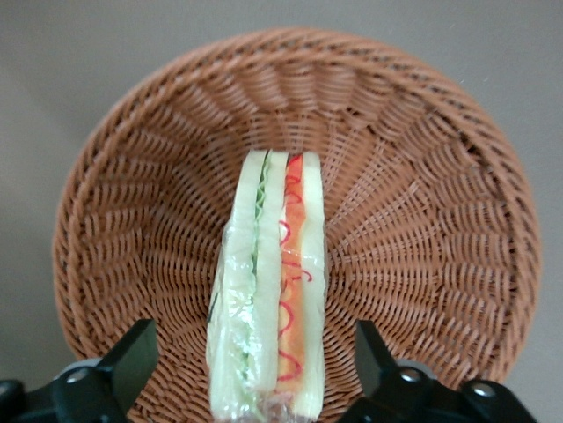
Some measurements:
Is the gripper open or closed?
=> It is open.
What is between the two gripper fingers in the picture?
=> It is a sandwich in clear wrapping.
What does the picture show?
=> A wrapped sandwich lies in a round brown woven basket on a grey surface, with two black gripper fingers at the bottom of the view.
Distance of the basket @ (422,221) from the lens in inches? Roughly is fine. Leave out the unit.
=> 9
Could you estimate how far the surface at (344,343) is from the camera in inches? Roughly is fine. Leave out the unit.
=> 10
